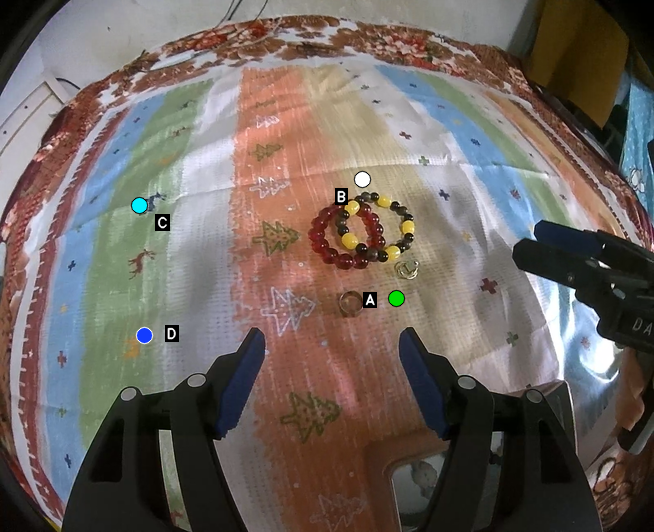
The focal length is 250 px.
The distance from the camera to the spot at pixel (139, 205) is two hundred twenty-six millimetres.
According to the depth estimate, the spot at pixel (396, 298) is two hundred three millimetres from the camera.
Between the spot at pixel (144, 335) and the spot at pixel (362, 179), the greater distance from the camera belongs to the spot at pixel (362, 179).
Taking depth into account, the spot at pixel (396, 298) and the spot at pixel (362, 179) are one hundred thirty-nine millimetres apart.
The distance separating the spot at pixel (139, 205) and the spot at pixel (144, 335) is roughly one hundred sixty millimetres.
